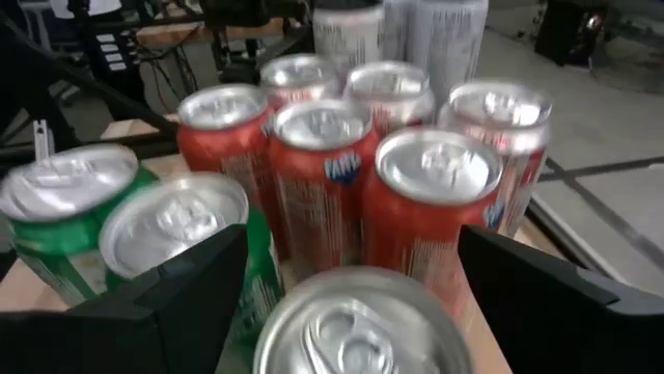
The depth of pixel x=526, y=169 is 18.3 cm.
Depth-wise, pixel x=201, y=119 exceeds pixel x=491, y=228 by 5.0 cm.
Taking depth into account, pixel x=491, y=228 and pixel x=259, y=97 are 15.0 cm apart.
Of pixel x=621, y=65 and pixel x=259, y=97, the one in front from the camera's view is pixel x=259, y=97.
The distance from the camera to pixel x=404, y=17 is 28.0 cm.
